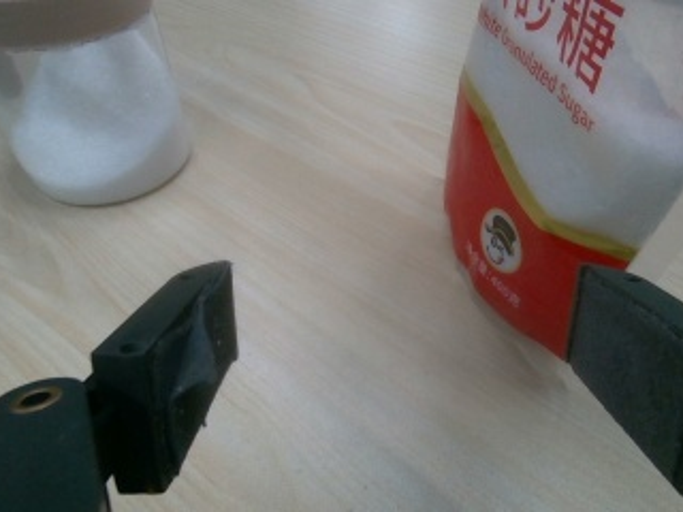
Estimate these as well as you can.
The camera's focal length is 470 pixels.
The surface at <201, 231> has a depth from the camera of 21.5 cm.
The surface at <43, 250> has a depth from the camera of 21.1 cm.
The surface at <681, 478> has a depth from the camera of 6.8 cm.
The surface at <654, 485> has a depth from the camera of 13.7 cm.
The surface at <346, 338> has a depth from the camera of 17.6 cm.
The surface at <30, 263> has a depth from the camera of 20.6 cm.
